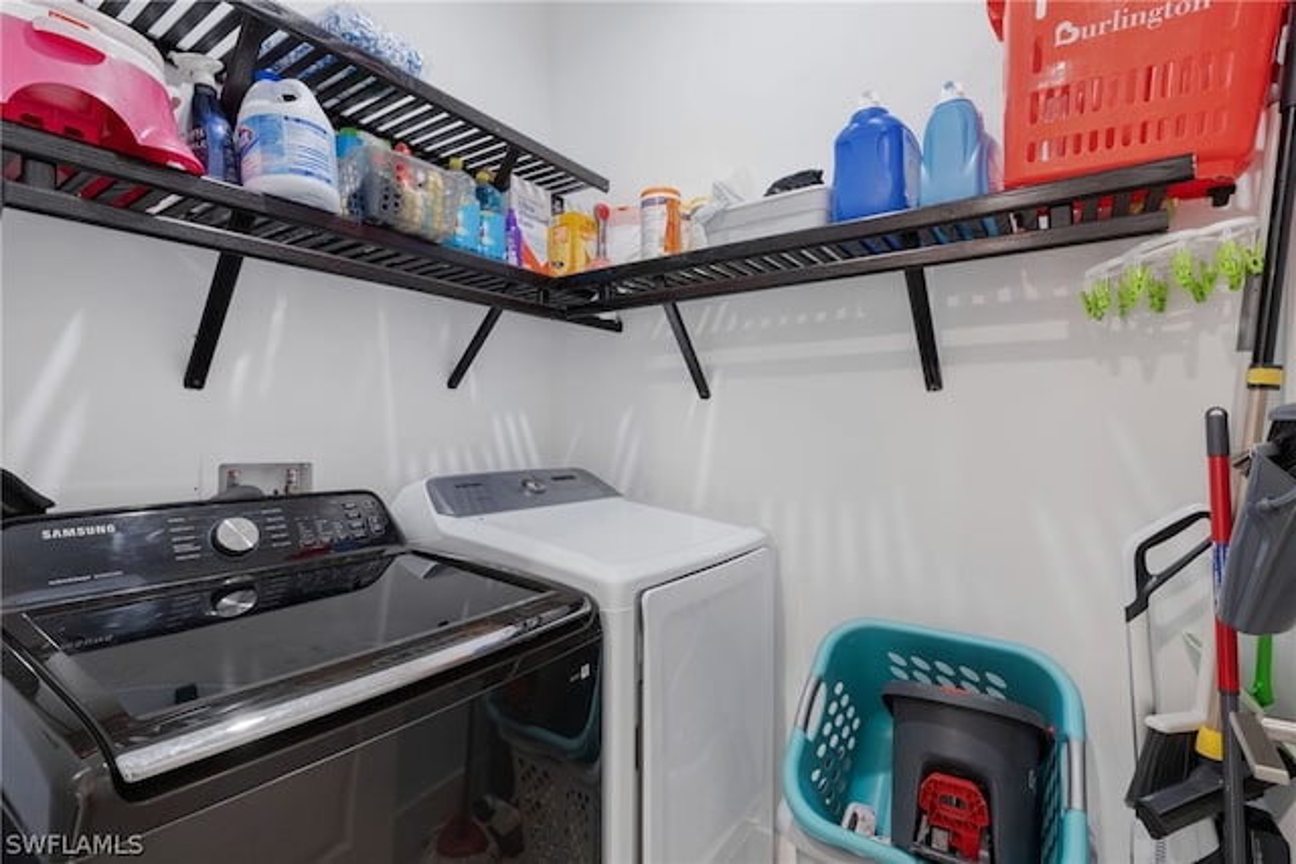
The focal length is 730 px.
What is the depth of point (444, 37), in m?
2.079
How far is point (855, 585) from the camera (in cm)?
186.1
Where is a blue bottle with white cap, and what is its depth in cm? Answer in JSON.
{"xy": [873, 164], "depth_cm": 152.5}
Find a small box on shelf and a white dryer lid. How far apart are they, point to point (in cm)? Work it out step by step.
Small box on shelf: pixel (399, 193), depth ≈ 153.2 cm
White dryer lid: pixel (584, 541), depth ≈ 160.0 cm
Offset across the image ≈ 83.3 cm
Depth offset = 160.0 - 153.2 = 6.8 cm
Distance = √(offset across the image² + depth offset²) = √(83.3² + 6.8²) = 83.6 cm
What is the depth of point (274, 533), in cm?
146.2
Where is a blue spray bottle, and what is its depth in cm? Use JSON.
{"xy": [207, 118], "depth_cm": 137.7}
